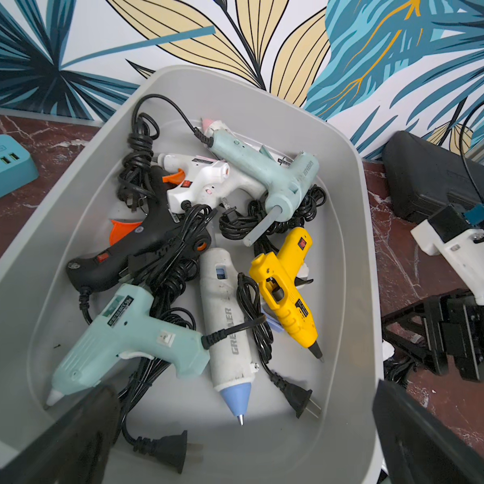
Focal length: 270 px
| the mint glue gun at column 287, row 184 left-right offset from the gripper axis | right 0.06 m |
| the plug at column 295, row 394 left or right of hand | right |
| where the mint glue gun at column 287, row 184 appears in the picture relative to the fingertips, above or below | above |
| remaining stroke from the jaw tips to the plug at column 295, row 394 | 0.12 m |
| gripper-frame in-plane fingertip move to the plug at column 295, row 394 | right 0.05 m; down 0.18 m |
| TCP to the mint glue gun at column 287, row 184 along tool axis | 0.29 m |
